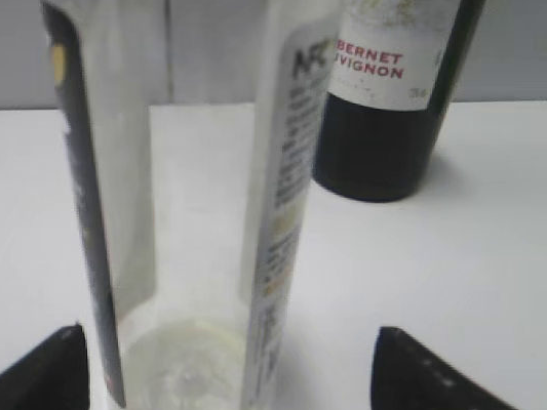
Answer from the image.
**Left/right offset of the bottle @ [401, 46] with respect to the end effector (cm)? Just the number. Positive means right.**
6.6

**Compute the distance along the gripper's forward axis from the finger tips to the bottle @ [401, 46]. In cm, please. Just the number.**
10.7

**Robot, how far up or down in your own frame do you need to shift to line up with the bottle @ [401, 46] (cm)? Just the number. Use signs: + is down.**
-7.0

